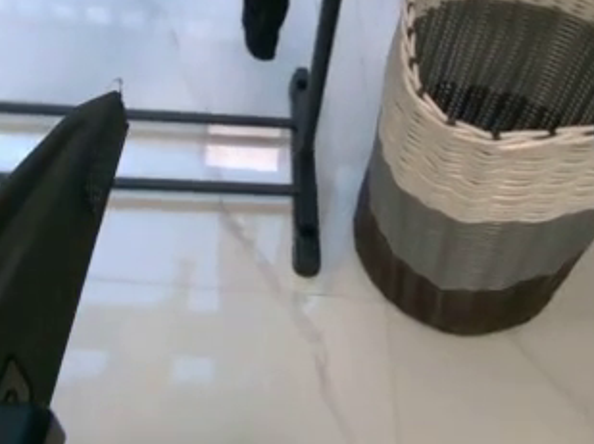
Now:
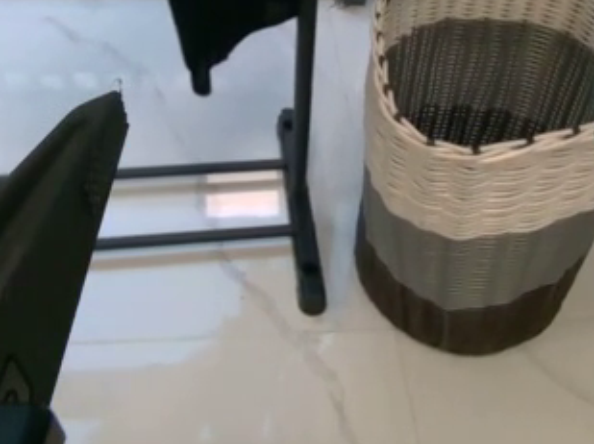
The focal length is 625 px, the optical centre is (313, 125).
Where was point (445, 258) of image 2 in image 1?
[447, 238]
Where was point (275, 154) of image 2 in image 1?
[285, 113]
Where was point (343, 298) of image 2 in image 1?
[336, 263]
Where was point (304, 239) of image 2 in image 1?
[305, 200]
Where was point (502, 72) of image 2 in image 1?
[525, 57]
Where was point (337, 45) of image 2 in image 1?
[359, 9]
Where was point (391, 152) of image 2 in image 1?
[408, 127]
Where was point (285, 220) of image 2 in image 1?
[288, 179]
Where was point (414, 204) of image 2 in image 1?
[424, 182]
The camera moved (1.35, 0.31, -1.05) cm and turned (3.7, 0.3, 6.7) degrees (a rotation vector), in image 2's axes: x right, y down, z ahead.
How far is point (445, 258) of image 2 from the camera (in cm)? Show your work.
In image 1: (447, 238)
Lens distortion: small
With the camera's turn undone = (447, 238) rotated by (-3.7, -0.3, -6.7) degrees = (460, 263)
Disparity in x = 460 - 445 = 15 px
Pixels from centre = 460 - 313 = 147 px
Depth = (focal length * move right - pixels from centre * move ahead) / disparity = (625 * 1.35 - 147 * (-1.05)) / 15 = (843.75 - (-154.35)) / 15 = 998.1 / 15 = 66.5 cm
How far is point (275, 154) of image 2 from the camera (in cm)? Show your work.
In image 1: (285, 113)
Lens distortion: small
With the camera's turn undone = (285, 113) rotated by (-3.7, -0.3, -6.7) degrees = (283, 157)
Disparity in x = 283 - 275 = 8 px, too small to triangulate
Depth ~ 111.9 cm
